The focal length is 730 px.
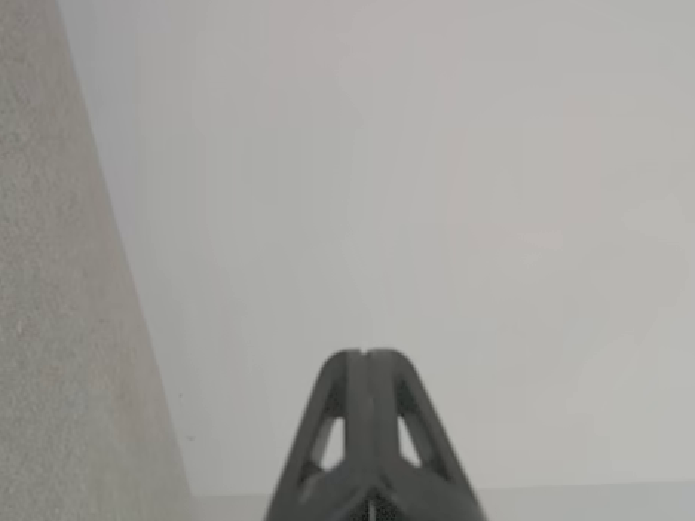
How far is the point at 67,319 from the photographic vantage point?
300mm

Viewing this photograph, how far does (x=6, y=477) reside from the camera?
0.25m

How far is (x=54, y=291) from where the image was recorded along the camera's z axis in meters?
0.29

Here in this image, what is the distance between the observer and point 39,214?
283 mm

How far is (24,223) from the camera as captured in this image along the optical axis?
271mm
